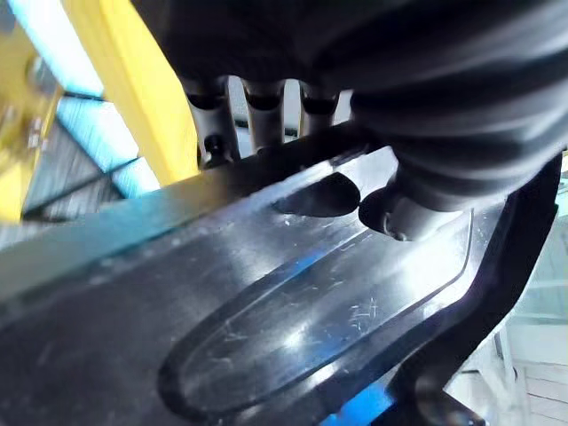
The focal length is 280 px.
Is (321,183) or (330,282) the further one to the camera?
(330,282)

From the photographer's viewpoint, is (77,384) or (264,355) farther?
(264,355)

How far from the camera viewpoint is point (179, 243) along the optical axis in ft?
0.310

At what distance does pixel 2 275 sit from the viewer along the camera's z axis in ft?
0.211

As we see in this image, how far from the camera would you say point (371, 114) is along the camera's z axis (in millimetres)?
62

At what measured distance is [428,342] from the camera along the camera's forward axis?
9.24 inches

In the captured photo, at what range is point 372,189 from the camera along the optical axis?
0.392 ft

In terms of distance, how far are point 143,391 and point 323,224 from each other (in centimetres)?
10.8

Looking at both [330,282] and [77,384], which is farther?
[330,282]

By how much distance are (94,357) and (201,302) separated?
40 millimetres

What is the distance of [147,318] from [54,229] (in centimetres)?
4.5

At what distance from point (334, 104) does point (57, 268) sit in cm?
11.0

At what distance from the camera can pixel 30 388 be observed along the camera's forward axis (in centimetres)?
9.3

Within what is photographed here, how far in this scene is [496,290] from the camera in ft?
0.818

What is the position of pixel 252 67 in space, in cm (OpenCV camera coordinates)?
(-1.0, -4.5, 7.7)

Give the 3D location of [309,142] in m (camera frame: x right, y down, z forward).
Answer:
(0.007, -0.031, 0.099)

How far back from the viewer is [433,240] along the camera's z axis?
190mm

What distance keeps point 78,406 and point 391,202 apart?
0.429 feet

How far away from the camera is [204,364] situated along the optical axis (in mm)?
134

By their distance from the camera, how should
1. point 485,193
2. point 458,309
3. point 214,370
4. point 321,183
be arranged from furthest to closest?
point 458,309 → point 214,370 → point 321,183 → point 485,193

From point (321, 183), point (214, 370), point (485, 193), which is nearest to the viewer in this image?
point (485, 193)

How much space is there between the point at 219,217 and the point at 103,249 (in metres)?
0.032

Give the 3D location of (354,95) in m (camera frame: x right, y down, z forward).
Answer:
(0.015, -0.031, 0.064)
